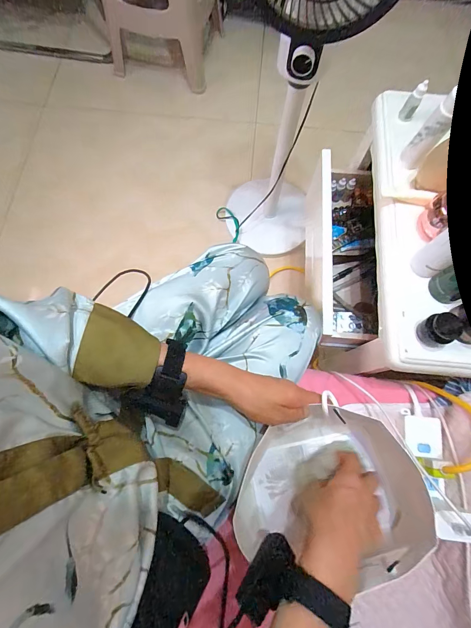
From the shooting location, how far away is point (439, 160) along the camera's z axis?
41.5 cm

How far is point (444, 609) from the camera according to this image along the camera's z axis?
39.9 centimetres

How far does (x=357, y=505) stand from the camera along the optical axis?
0.324m

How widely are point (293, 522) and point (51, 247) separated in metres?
1.098

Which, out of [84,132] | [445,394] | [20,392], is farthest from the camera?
[84,132]

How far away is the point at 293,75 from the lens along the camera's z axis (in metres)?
0.524

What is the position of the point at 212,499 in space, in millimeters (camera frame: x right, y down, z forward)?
(-28, 227, 375)

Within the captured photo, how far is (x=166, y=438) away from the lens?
39.0cm

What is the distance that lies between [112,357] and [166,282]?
196 mm

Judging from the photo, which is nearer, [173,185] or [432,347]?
[432,347]

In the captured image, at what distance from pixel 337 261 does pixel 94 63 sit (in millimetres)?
1213

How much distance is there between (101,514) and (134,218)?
100.1 centimetres

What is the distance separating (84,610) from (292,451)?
0.319 metres

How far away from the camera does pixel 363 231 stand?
60.9cm

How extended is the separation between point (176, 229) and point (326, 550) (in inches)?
37.03

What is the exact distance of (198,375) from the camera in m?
0.340

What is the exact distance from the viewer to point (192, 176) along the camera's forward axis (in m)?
1.064

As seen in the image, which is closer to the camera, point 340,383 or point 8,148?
point 340,383

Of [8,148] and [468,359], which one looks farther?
[8,148]

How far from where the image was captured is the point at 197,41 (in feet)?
4.176

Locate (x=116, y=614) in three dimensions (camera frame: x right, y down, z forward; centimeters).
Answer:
(-9.0, 22.7, 23.1)

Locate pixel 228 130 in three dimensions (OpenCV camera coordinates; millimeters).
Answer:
(-24, -653, 1092)

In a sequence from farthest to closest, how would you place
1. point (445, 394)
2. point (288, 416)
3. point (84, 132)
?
point (84, 132) → point (445, 394) → point (288, 416)
